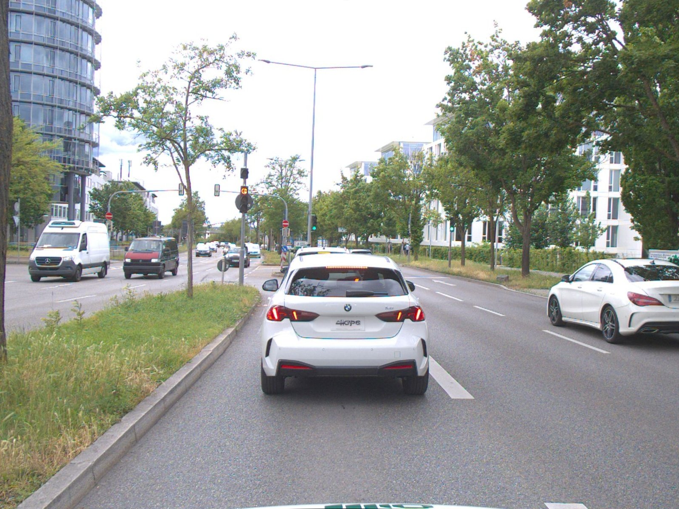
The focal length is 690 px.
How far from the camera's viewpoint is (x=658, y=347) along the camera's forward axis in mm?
11203

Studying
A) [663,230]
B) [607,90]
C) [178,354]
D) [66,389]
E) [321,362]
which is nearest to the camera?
[66,389]

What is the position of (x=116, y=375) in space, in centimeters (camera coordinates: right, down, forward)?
(-207, 106, 635)

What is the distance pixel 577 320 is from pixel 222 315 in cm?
700

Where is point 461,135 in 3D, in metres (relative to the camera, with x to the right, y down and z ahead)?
(6.00, -5.61, 33.71)

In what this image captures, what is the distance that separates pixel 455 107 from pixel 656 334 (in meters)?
22.9

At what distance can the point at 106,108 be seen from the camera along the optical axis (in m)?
15.9

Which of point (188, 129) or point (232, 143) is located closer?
point (188, 129)

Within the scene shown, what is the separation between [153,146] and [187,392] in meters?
10.5

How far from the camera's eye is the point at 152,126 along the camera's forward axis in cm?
1494

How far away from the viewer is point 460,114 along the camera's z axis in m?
31.6

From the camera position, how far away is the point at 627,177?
3374 cm

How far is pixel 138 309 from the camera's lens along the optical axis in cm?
1378

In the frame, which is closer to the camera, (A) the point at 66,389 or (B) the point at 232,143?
(A) the point at 66,389

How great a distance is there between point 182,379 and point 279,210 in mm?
57951

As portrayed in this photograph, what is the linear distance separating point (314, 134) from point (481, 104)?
1053cm

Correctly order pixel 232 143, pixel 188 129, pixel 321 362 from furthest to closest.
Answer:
1. pixel 232 143
2. pixel 188 129
3. pixel 321 362

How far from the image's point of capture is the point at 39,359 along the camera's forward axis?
7075 millimetres

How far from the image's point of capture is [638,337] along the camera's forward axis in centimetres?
1108

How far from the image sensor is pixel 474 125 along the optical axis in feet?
111

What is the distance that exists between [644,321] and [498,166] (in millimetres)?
21839

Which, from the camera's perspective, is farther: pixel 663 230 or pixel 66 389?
pixel 663 230

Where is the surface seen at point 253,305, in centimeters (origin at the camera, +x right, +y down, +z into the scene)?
(-218, 124, 1737)
